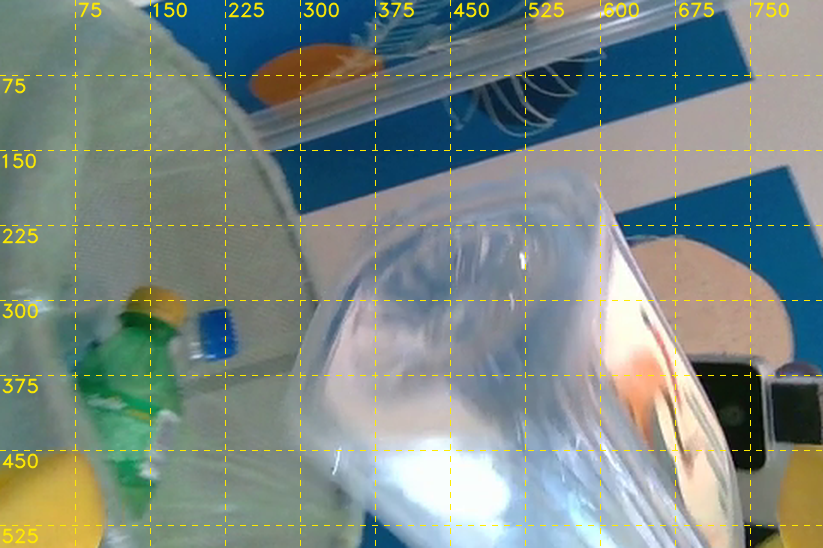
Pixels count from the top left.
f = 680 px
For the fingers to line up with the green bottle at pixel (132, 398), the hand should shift 0.14 m left.
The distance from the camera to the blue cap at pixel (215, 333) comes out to 0.39 m.
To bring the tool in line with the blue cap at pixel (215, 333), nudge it left.
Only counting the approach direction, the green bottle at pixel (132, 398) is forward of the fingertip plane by 0.18 m.
